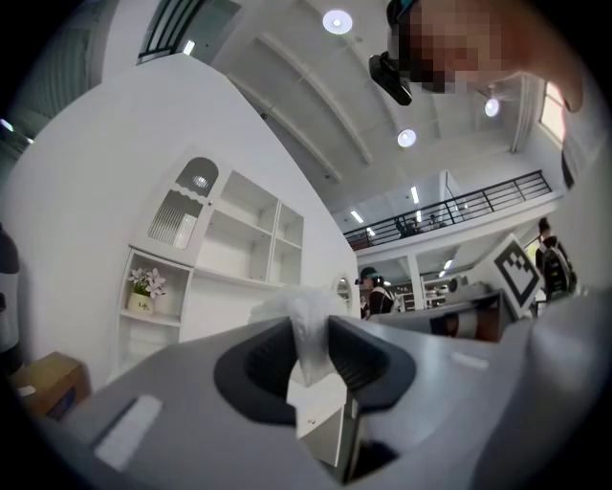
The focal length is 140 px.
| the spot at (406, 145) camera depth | 3.26 m |
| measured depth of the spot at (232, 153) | 1.12 m |
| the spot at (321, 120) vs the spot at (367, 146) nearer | The spot at (321, 120) |
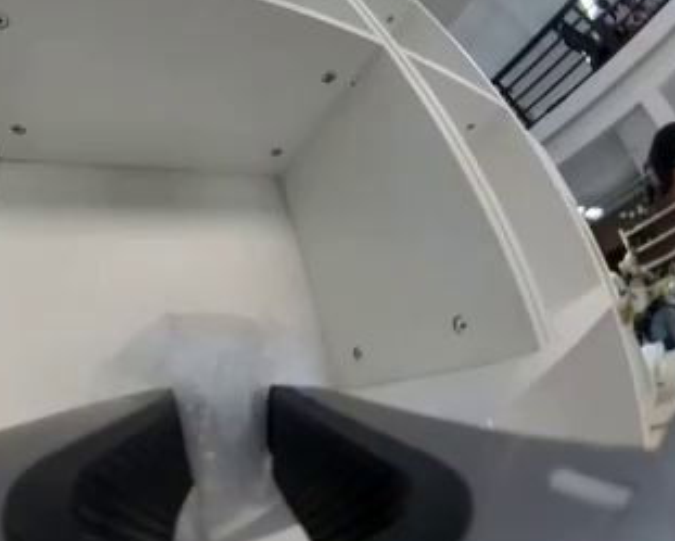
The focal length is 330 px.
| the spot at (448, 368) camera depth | 0.29 m |
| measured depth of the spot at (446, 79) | 0.39 m |
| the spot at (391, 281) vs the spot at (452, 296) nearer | The spot at (452, 296) |
